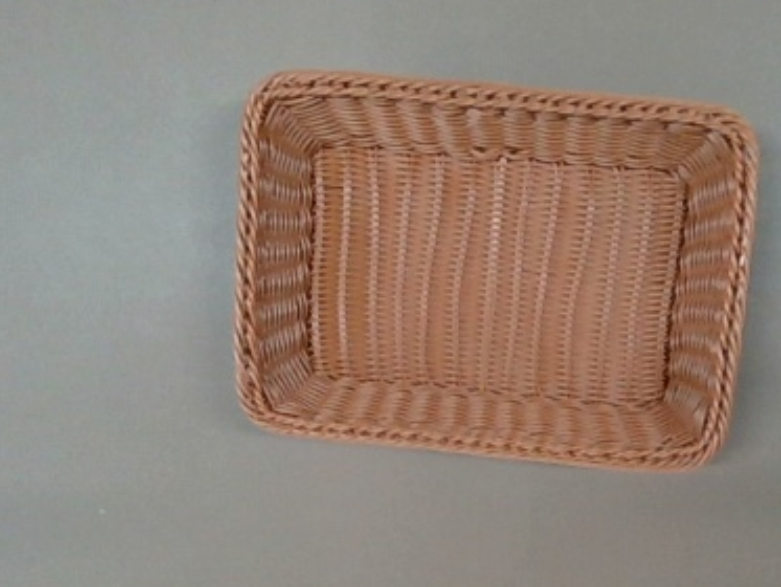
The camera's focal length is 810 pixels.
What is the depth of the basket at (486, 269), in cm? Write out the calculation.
Physical size ~ 34.4 cm
Edge pixels: (239, 247), (743, 293)
Size in the image = sqrt((743 - 239)**2 + (293 - 247)**2) = 506 px
Distance from the camera = focal length * physical size / size in the image = 810 * 34.4 / 506 = 55.1 cm
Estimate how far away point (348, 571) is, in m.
0.652
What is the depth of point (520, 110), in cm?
53.9
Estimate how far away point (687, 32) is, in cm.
57.5
